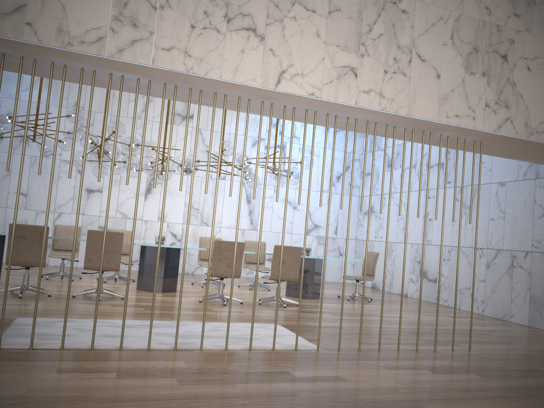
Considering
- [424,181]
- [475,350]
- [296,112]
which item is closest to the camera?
[296,112]

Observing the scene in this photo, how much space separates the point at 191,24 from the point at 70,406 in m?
3.18

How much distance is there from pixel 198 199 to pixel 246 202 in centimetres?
128

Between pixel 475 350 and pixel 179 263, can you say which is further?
pixel 179 263

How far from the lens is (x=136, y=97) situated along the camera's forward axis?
170 inches

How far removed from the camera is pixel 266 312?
23.1 ft

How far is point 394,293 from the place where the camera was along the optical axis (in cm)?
1166

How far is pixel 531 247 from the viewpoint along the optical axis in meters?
8.08

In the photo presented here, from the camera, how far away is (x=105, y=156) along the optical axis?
7.55m

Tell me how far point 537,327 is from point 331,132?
24.8 feet

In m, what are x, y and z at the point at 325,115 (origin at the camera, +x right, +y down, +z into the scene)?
(0.59, -0.98, 5.23)

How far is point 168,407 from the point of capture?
9.76ft

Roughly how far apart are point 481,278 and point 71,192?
9172mm

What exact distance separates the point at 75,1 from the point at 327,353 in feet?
12.9

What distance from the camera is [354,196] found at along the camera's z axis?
13768 mm

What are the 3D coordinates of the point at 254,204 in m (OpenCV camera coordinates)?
(-0.47, 0.01, 12.76)

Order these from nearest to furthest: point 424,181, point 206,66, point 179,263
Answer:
point 206,66
point 424,181
point 179,263

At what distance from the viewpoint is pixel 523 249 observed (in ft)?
27.0

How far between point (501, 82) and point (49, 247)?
9.93 metres

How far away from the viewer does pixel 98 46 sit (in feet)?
13.1

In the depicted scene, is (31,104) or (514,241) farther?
(31,104)

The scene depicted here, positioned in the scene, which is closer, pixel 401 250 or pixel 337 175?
pixel 401 250

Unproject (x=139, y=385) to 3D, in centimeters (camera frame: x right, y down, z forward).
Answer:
(-92, 127, 333)
